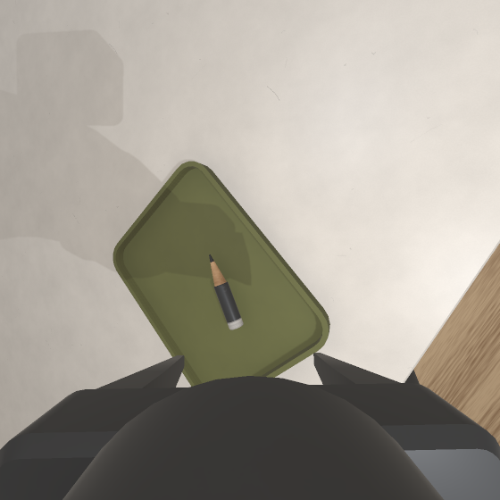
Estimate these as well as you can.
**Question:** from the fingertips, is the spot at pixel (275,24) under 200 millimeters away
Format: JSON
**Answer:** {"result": false}

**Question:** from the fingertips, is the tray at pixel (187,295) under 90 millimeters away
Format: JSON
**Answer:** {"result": false}

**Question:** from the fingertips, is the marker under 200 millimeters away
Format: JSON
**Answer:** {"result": true}

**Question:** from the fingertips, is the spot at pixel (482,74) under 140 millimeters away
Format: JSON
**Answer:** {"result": false}

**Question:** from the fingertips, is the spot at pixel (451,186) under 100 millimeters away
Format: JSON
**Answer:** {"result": false}

